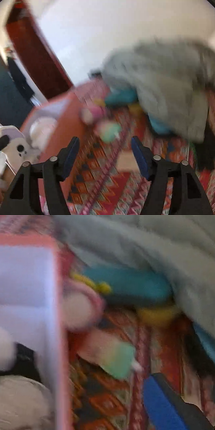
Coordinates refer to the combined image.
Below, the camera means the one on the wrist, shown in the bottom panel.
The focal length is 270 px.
Q: How far off is the patterned bed at (117, 420) from whoever took this picture?
a: 41 mm
b: 80 mm
c: 158 mm
d: 311 mm
A: d
Q: Can you tell me which is farther away, the pastel packet at (110, 352) or the twine ball at (14, 410)?
a: the pastel packet
b: the twine ball
A: a
Q: Work out which of the surface at (4, 295) and the grey jacket at (182, 257) is closer to the camera.
a: the surface at (4, 295)
b: the grey jacket at (182, 257)
A: a
Q: What's the depth to the teal case at (127, 282)?
a: 781 mm
b: 140 mm
c: 248 mm
d: 440 mm
A: d
Q: How far off is the surface at (143, 325) from whoever took this picture?
a: 734 mm
b: 444 mm
A: b
Q: Which has more distance from the camera: the surface at (3, 261) or the surface at (0, 333)?
a: the surface at (3, 261)
b: the surface at (0, 333)
A: a
Q: Check whether the distance from the camera to the surface at (65, 257) is below 300 mm.
a: Yes
b: No
A: b
